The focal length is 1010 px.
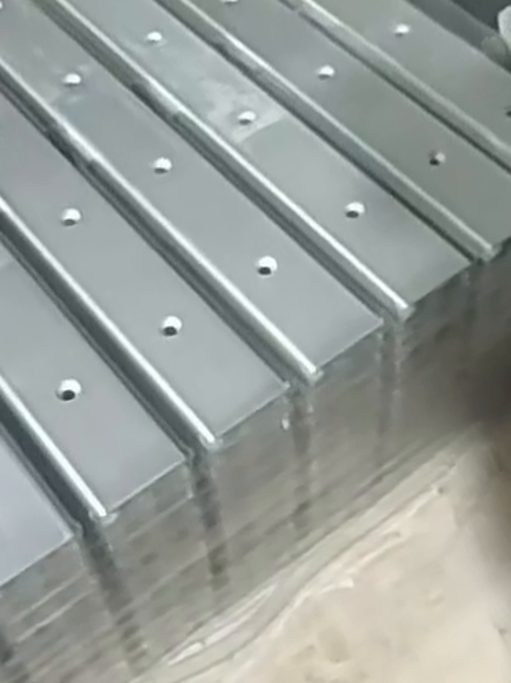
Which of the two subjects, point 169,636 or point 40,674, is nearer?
point 40,674

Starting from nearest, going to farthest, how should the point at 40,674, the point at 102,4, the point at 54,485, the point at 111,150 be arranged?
the point at 54,485 < the point at 40,674 < the point at 111,150 < the point at 102,4

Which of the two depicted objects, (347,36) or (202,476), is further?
(347,36)

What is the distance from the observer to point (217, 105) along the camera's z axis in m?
0.38

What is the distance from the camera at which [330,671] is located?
0.37 m

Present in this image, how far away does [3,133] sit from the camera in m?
0.37

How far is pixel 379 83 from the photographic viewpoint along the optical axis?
1.260 ft

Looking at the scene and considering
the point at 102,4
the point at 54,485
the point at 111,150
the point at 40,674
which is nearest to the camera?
the point at 54,485

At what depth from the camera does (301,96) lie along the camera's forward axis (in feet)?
1.25

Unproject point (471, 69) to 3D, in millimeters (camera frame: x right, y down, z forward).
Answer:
(82, -103, 388)

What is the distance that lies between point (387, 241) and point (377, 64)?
0.09 meters

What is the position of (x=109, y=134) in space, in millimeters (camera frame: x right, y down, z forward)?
(-53, -75, 371)

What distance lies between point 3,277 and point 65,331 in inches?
1.23

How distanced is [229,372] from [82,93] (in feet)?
0.45

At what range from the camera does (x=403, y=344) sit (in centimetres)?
34.3

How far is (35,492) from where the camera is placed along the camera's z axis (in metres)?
0.29

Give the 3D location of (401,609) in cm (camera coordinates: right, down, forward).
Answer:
(5.6, 10.3, 38.7)

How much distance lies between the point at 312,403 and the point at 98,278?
81 millimetres

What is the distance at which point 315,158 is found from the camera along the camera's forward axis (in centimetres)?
36.3

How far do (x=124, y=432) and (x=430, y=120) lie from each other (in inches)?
6.49

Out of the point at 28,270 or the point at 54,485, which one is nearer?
the point at 54,485

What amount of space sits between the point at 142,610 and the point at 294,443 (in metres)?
0.08

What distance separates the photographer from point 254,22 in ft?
1.33
